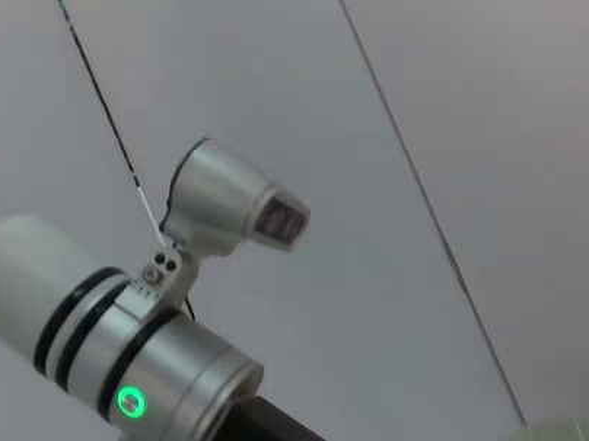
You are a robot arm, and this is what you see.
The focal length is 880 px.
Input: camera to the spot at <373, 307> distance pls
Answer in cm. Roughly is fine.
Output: 82 cm
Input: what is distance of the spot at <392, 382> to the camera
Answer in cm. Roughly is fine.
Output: 82 cm
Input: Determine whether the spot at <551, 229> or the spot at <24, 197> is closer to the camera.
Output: The spot at <551, 229>
